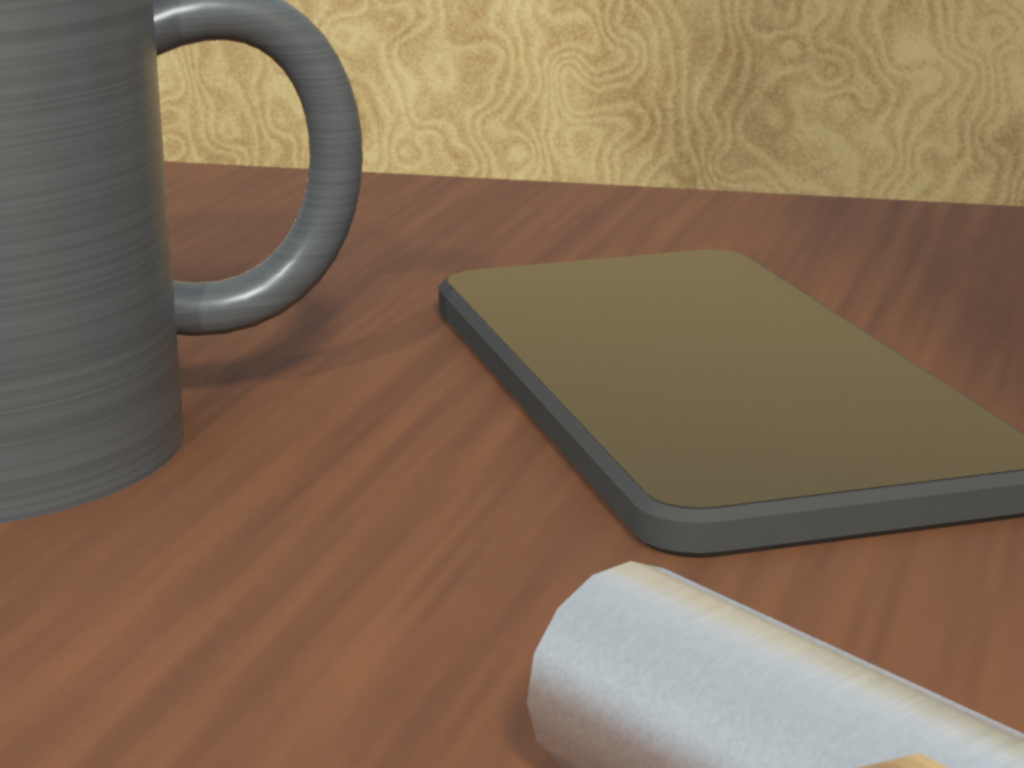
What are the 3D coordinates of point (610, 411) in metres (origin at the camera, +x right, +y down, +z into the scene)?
(0.017, 0.005, 0.348)

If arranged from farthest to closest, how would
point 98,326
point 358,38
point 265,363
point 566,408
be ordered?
point 358,38, point 265,363, point 566,408, point 98,326

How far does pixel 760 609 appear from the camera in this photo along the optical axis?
0.948 feet

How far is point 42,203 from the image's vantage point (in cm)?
31.4

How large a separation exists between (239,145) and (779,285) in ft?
1.566

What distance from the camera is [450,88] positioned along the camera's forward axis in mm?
823

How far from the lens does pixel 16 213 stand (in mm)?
312

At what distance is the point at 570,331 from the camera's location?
394 mm

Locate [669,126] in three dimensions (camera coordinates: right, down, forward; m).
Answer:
(0.063, -0.104, 0.800)

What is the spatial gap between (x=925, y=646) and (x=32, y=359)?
0.483ft

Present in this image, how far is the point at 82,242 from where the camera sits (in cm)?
32.1

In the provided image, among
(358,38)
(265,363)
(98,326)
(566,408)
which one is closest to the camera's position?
(98,326)

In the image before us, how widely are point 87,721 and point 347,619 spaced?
4.4cm

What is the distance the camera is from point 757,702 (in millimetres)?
211

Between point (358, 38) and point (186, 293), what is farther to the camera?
point (358, 38)

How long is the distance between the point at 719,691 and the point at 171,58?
27.05 inches

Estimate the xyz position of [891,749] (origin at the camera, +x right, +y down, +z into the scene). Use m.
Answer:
(0.038, 0.037, 0.199)

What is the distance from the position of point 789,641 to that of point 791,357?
162 mm

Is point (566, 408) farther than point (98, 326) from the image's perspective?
Yes

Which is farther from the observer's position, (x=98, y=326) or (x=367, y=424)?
(x=367, y=424)

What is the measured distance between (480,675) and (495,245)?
234mm

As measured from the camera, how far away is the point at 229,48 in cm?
84.7

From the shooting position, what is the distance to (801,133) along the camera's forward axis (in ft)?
2.575
